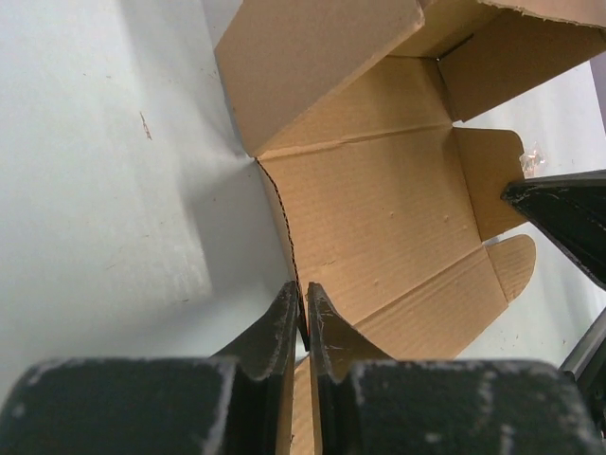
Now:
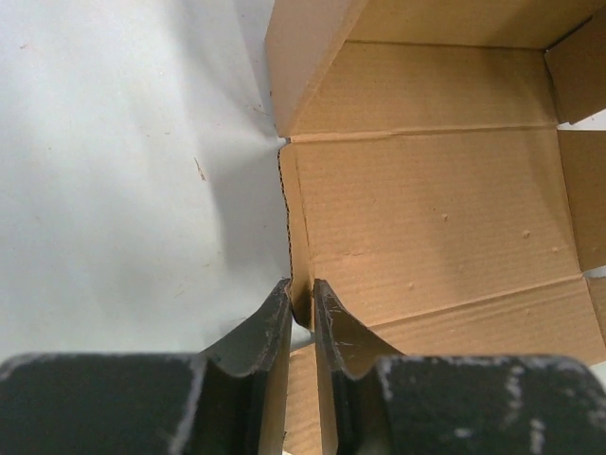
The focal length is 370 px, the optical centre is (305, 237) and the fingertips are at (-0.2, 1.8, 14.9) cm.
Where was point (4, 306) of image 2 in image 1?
out of view
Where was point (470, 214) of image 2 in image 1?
[407, 208]
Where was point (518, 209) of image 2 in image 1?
[438, 198]
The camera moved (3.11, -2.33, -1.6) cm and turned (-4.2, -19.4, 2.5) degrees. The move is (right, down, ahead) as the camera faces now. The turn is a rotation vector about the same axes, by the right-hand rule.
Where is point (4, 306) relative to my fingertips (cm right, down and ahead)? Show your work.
In image 1: out of view, so can't triangulate
Depth ≈ 13.3 cm
Right of the camera ≈ -11.0 cm
Down from the camera ≈ 2.5 cm
From the fingertips = (right, down, depth) − fingertips = (-11.0, 2.5, 13.3) − (-0.2, 1.8, 14.9) = (-10.8, 0.7, -1.6) cm
Between the fingers? no
